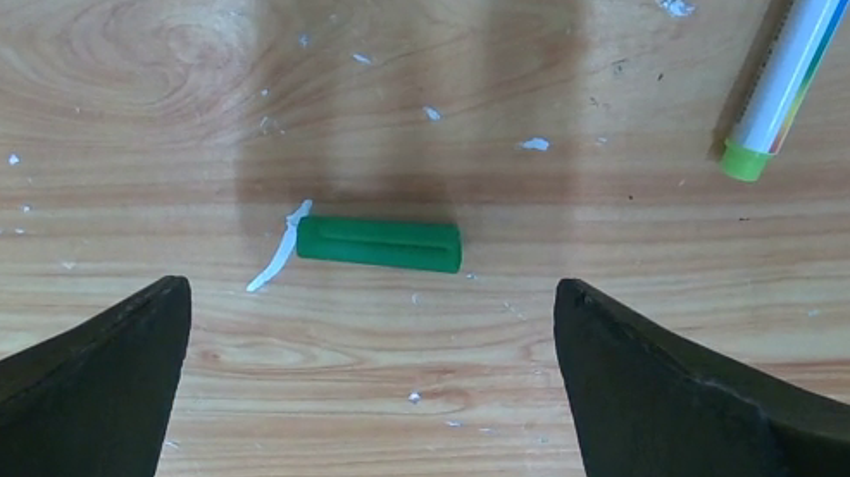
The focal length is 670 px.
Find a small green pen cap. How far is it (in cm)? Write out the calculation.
Pixel: (418, 245)
Opposite edges: (297, 239), (460, 249)
Size in pixels = √((460 - 297)² + (249 - 239)²) = 163 px
True size ≈ 4.1 cm
Depth = focal length · true size / size in pixels = 670 · 4.1 / 163 = 16.9 cm
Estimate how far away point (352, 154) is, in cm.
16.7
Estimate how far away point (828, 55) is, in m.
0.148
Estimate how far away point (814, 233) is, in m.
0.168
